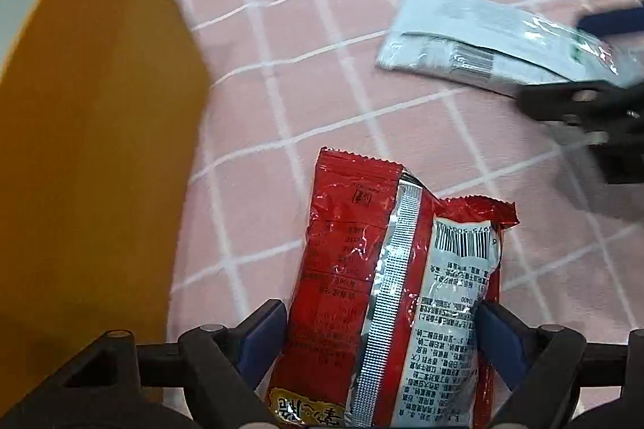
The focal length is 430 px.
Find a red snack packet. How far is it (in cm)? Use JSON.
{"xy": [398, 266], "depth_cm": 13.2}
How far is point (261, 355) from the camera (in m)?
0.112
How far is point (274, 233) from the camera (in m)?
0.163
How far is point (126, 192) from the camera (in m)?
0.124
